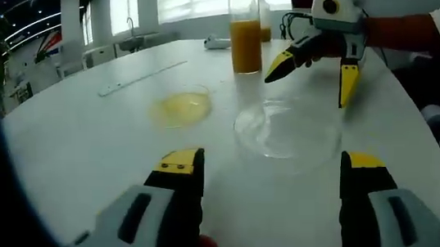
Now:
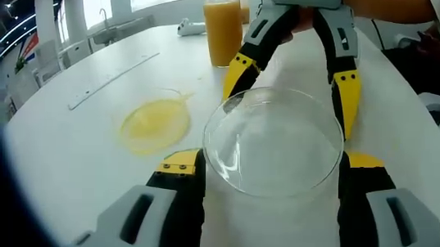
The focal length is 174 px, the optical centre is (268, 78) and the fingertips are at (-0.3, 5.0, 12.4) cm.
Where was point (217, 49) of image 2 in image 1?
[239, 59]
